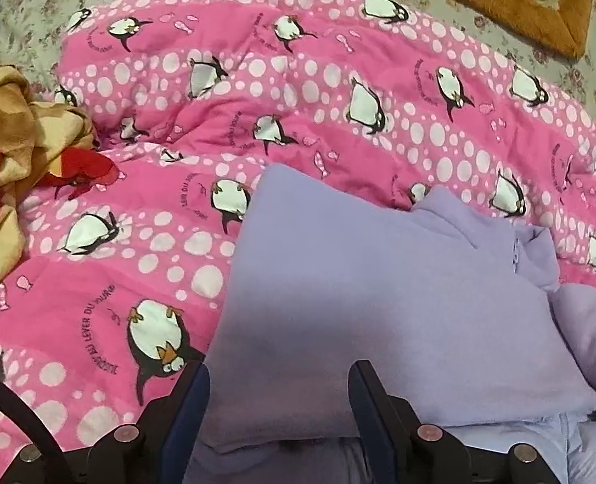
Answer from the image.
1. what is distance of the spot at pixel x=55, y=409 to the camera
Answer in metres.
Close to 0.110 metres.
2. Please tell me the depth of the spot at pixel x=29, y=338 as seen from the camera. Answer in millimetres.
Its depth is about 134 millimetres.
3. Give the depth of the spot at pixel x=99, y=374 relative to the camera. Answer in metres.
Roughly 0.135 metres from the viewpoint.
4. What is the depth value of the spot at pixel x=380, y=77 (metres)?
The camera is 0.306 metres from the spot at pixel x=380, y=77.
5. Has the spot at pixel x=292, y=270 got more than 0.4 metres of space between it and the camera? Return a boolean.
false
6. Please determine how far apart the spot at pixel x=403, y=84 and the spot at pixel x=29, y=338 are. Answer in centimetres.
I'd say 36.9 centimetres.
